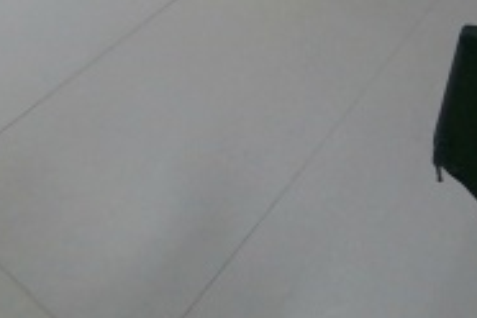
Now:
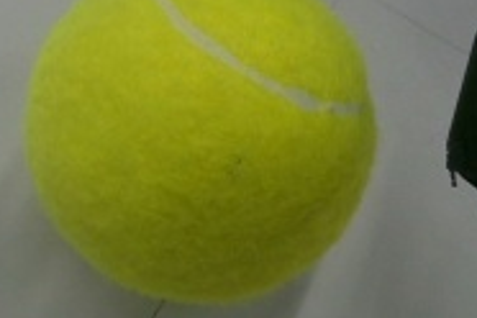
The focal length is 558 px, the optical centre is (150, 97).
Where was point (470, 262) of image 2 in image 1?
out of view
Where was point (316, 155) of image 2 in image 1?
out of view
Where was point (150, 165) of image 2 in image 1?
out of view
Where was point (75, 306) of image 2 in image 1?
out of view
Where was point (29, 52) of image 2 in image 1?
out of view
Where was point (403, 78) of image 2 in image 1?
out of view
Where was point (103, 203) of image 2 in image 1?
out of view
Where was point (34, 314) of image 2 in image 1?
out of view
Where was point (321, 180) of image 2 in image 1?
out of view
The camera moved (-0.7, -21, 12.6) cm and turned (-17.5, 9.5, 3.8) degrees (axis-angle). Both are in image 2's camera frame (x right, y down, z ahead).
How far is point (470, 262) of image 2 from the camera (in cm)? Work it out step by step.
Same point in image 1: out of view, so can't triangulate
Depth ≈ 14.1 cm
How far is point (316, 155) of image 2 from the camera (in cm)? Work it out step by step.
Same point in image 1: out of view, so can't triangulate
Depth ≈ 8.2 cm
